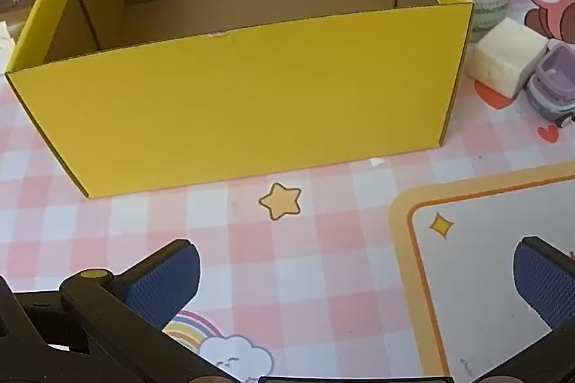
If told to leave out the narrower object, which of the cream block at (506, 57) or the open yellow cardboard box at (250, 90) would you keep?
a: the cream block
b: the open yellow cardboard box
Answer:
b
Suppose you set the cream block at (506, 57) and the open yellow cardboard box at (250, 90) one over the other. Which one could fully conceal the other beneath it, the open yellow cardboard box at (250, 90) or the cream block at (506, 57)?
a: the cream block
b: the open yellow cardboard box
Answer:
b
